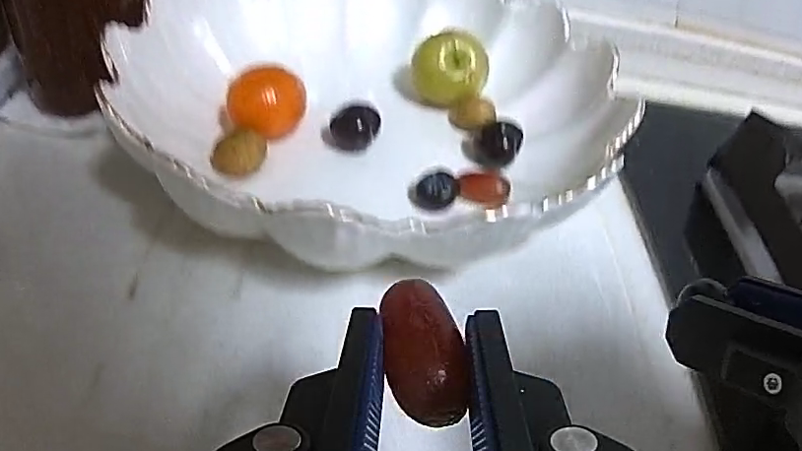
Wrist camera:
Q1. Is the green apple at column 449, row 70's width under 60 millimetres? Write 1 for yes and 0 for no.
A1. 1

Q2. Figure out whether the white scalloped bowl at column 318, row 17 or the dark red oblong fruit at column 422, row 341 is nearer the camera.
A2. The dark red oblong fruit.

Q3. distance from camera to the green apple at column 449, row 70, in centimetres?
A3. 35.4 centimetres.

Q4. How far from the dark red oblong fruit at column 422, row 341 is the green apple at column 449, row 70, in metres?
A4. 0.256 metres.

